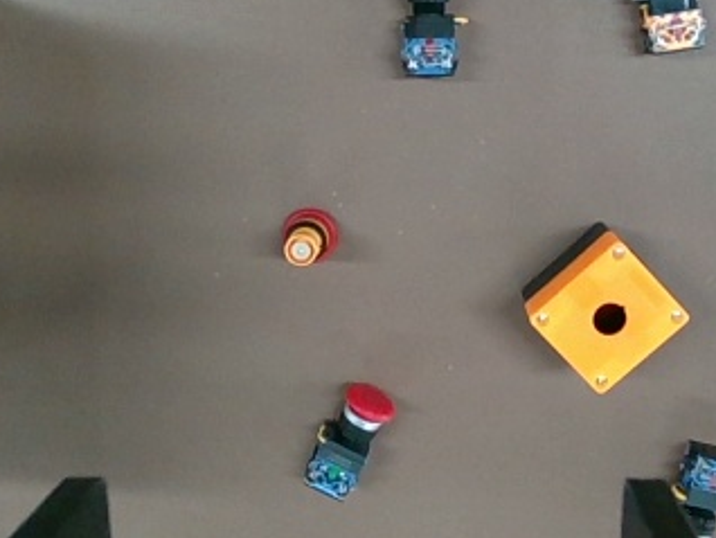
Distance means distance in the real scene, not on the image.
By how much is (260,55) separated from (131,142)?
0.356ft

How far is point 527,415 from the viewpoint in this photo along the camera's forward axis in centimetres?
64.0

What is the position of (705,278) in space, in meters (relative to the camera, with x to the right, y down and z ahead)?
(0.247, 0.007, 0.602)

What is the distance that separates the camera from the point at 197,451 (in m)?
0.669

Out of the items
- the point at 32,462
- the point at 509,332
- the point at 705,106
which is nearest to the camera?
the point at 705,106

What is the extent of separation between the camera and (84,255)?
63.7cm

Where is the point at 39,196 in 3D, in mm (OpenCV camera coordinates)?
(-221, -51, 629)

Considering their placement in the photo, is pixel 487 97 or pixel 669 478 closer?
pixel 487 97

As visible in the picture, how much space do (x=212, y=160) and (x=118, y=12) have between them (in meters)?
0.117

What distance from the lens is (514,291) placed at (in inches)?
24.28

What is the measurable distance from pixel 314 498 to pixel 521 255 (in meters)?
0.241

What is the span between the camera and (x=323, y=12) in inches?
22.78

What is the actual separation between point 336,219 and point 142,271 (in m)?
0.143

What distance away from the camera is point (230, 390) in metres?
0.654

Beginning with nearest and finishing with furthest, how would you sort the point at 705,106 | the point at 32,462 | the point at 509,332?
1. the point at 705,106
2. the point at 509,332
3. the point at 32,462

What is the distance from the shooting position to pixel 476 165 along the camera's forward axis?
596 mm

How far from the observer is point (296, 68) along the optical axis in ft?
1.935

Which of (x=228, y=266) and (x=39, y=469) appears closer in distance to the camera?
(x=228, y=266)

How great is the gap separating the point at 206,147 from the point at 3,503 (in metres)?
0.317

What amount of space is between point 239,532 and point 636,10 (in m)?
0.478

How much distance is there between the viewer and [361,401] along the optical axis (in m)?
0.622

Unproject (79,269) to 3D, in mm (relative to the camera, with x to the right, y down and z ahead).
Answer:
(-196, -1, 640)

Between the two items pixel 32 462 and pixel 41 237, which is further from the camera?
pixel 32 462
